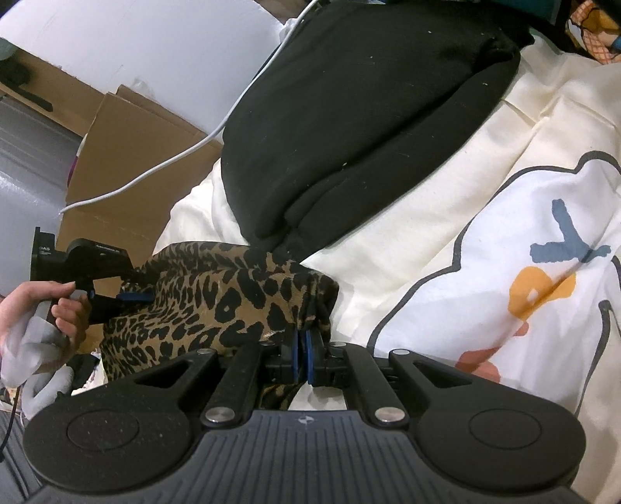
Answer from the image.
How much distance separates the camera from the sheet @ <446, 217>?
Options: 12 centimeters | 25 centimeters
Answer: 12 centimeters
Is the black garment @ <368, 116> farther from the camera than the spot at <280, 208>?
Options: Yes | No
Answer: No
Looking at this photo, what's the depth of the spot at <533, 322>?
Options: 16 centimeters | 8 centimeters | 33 centimeters | 4 centimeters
Answer: 8 centimeters
